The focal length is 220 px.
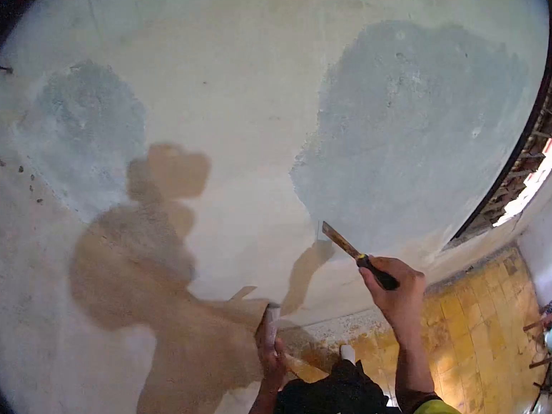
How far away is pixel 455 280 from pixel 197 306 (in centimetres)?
191.7

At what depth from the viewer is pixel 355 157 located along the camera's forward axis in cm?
28.5

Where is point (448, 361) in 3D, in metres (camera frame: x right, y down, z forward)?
(1.241, 1.104, 0.902)

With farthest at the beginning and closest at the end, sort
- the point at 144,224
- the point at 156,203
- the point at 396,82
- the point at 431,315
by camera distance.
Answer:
the point at 431,315
the point at 144,224
the point at 156,203
the point at 396,82

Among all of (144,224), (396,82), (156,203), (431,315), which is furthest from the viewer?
(431,315)

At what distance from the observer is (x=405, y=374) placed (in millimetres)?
263

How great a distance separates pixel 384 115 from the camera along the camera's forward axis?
23.6cm

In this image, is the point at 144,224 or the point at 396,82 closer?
the point at 396,82

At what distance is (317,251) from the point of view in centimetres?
49.3

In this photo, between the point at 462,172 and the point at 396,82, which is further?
the point at 462,172

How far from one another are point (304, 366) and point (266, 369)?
97.4cm

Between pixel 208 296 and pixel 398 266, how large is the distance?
0.503 m

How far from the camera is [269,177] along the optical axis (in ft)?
0.962

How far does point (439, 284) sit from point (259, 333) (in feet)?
5.528

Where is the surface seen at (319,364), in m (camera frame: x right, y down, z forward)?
(0.273, 1.028, 1.143)

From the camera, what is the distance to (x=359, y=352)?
3.822ft

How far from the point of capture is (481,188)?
1.319 ft

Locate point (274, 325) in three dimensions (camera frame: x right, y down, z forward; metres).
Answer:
(-0.007, 0.260, 0.434)

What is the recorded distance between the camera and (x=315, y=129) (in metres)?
0.244

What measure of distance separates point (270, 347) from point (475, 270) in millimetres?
1976

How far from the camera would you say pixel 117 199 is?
260 millimetres

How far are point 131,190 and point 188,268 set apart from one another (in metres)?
0.264
